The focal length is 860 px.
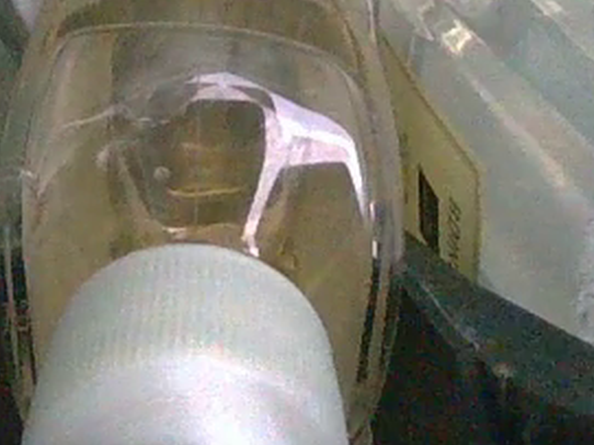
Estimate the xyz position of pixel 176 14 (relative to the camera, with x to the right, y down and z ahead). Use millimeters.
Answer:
(-15, -26, 107)

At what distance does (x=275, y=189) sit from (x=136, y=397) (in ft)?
0.099

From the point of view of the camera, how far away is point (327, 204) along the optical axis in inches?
3.98

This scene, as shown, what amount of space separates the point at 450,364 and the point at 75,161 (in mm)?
48

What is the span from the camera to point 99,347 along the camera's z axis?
0.083 meters

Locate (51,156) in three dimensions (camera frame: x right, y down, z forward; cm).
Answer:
(-3.0, -0.8, 10.3)

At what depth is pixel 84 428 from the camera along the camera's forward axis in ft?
0.262

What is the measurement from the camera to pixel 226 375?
0.262 feet

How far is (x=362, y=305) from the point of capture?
105 mm

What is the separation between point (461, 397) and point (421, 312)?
0.017m

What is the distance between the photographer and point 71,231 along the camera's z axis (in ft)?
0.331

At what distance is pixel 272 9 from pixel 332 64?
0.035ft

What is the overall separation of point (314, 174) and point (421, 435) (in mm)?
33

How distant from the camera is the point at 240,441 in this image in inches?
3.07

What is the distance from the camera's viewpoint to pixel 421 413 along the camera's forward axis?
0.346ft

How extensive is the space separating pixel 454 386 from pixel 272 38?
4.6 centimetres

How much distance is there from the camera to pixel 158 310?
0.084m

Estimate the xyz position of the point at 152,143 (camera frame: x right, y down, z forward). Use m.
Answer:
(-0.017, -0.009, 0.099)
